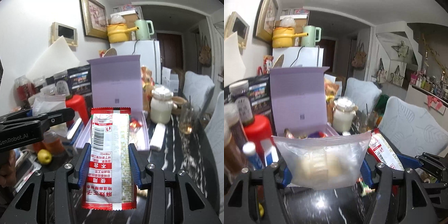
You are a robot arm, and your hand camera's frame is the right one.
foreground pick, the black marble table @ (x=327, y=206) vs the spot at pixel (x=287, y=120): The black marble table @ (x=327, y=206)
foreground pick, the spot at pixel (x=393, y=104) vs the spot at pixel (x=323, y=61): The spot at pixel (x=393, y=104)
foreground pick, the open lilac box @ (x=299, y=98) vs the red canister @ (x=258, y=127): The red canister
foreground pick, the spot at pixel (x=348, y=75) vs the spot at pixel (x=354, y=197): The spot at pixel (x=354, y=197)
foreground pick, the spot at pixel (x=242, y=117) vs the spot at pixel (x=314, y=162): The spot at pixel (x=314, y=162)
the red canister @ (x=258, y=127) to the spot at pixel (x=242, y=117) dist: 54 millimeters
